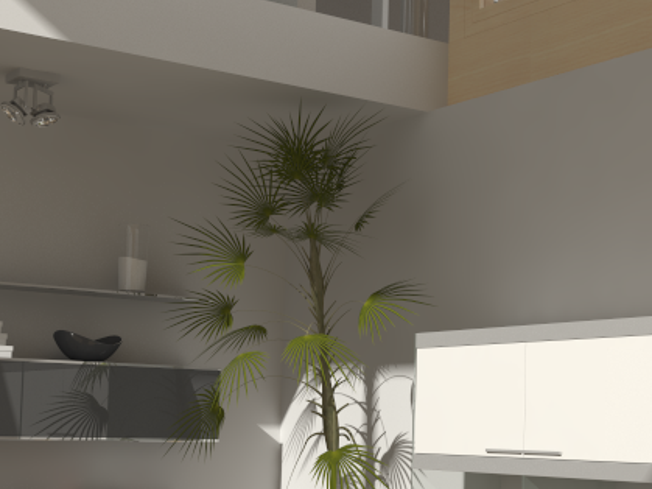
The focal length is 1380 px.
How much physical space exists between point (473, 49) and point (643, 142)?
1.21 m

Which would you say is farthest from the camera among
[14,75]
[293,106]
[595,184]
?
[293,106]

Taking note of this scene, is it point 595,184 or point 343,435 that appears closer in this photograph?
point 595,184

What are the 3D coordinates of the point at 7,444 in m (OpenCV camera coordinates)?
(-1.28, 0.81, 5.71)

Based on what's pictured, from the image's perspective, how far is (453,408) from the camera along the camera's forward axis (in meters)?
4.62

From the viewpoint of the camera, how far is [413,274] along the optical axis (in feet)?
18.3

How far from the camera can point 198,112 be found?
5.83m

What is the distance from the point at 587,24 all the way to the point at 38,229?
2419 millimetres

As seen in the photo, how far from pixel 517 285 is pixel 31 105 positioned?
2171mm

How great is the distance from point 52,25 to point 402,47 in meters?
1.44

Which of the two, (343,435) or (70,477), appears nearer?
(343,435)

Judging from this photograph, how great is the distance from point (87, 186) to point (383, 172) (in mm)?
1251

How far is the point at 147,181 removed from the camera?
6149mm

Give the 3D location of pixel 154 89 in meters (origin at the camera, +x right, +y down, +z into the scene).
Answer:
(-0.65, -0.59, 5.46)

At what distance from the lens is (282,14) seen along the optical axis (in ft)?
17.4

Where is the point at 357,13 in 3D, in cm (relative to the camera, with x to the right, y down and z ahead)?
(27, -189, 1148)

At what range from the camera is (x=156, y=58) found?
500cm

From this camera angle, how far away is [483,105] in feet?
17.4

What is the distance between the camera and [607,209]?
4.65 m

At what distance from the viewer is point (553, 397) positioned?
419cm

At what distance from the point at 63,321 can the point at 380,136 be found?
1.53 metres

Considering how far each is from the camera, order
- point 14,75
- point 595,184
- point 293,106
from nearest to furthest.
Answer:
point 595,184, point 14,75, point 293,106

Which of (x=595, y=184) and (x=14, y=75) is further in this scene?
(x=14, y=75)
